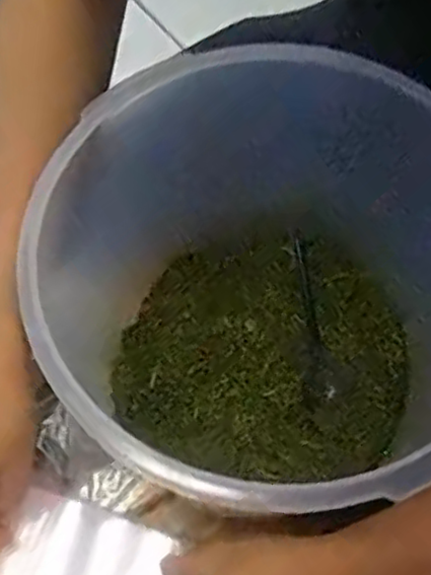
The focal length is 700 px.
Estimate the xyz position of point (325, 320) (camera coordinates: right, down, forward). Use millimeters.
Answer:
(86, 27, 550)

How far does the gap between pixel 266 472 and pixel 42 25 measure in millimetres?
333

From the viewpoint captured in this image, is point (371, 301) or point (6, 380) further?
point (371, 301)

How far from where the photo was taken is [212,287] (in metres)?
0.56

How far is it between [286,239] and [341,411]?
14.4 cm

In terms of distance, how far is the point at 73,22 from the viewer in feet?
1.43

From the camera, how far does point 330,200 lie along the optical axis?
56.4 centimetres

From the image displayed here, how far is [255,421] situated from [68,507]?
0.16 meters

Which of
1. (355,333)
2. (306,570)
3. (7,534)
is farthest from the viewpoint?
(355,333)

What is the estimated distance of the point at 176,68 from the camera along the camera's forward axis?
41.7cm

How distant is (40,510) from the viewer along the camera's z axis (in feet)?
1.69

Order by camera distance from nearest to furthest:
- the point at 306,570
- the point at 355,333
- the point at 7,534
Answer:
the point at 306,570 → the point at 7,534 → the point at 355,333

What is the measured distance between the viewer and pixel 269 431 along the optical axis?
0.53 meters

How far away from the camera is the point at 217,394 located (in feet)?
1.78

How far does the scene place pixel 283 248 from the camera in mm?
566

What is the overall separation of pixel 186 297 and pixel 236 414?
0.10 metres

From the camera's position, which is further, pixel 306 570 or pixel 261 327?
pixel 261 327

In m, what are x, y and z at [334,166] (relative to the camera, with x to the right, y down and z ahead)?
(0.093, -0.094, 0.560)

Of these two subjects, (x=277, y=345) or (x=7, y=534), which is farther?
(x=277, y=345)

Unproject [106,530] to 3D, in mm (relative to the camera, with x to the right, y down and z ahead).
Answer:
(-81, 181, 504)

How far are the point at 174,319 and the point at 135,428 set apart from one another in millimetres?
92

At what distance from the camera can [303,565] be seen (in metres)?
0.41
